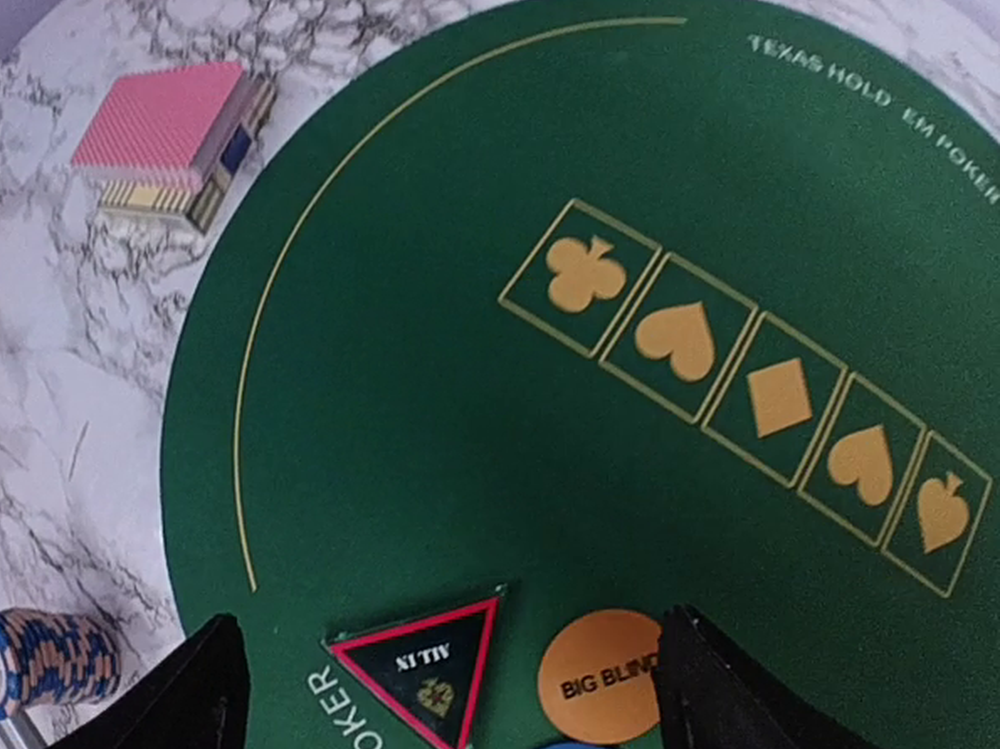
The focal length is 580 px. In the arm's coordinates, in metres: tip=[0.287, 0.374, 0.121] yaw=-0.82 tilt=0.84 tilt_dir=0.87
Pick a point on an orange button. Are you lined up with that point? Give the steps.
Orange button: at (594, 680)
Going straight down, the gripper lands at: (490, 616)
Gap right in the image ≈ 0.035 m
Gap up in the image ≈ -0.026 m
Image right, in the arm's axes = (cos(yaw), sin(yaw)) = (cos(-0.82), sin(-0.82)) = (0.682, -0.731)
Image up, in the arm's axes = (-sin(yaw), cos(yaw)) = (0.731, 0.682)
Move = gap right × image right + gap up × image up = 0.035 × (0.682, -0.731) + (-0.026) × (0.731, 0.682) = (0.005, -0.043) m
Goal = tip + move = (0.287, 0.374) + (0.005, -0.043) = (0.292, 0.331) m
Distance to move = √(0.005² + (-0.043)²) = 0.043 m
Lined up (within 0.02 m)? 0.043 ≥ 0.02, so no
